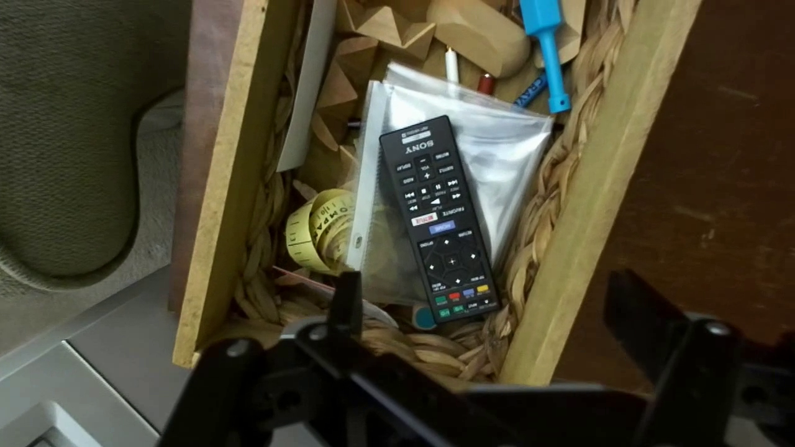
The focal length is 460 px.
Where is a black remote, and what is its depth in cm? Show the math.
Location: (441, 218)
Edge pixels: (411, 126), (471, 316)
Size in pixels = √((471 - 411)² + (316 - 126)²) = 199 px
Actual size ≈ 12.7 cm
Depth = focal length × actual size / size in pixels = 460 × 12.7 / 199 = 29.4 cm
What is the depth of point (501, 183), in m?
0.29
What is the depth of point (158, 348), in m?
0.33
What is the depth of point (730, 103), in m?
0.32
